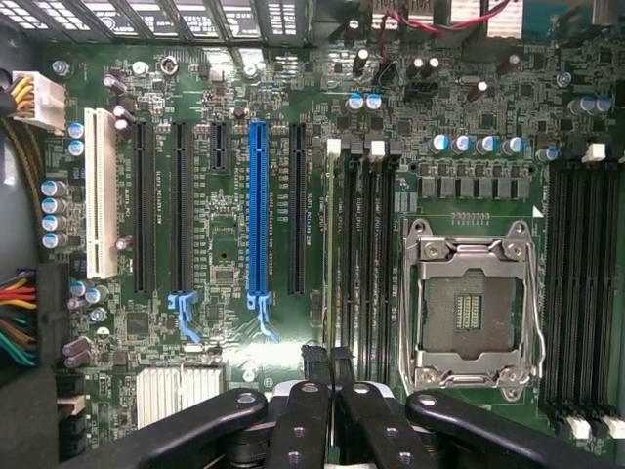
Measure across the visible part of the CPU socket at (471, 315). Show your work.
Actual span ≈ 8.2 cm
Edges: (470, 386), (474, 237)
Span in pixels = √((474 − 470)² + (386 − 237)²) = 149 px
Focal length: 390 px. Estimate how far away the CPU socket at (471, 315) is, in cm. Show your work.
Depth = focal length × actual span / span in pixels = 390 × 8.2 / 149 = 21.5 cm
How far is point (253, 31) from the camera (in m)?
0.190
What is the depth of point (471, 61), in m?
0.208
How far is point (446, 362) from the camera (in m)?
0.210
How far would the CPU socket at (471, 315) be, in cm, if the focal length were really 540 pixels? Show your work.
Depth = focal length × actual span / span in pixels = 540 × 8.2 / 149 = 29.7 cm
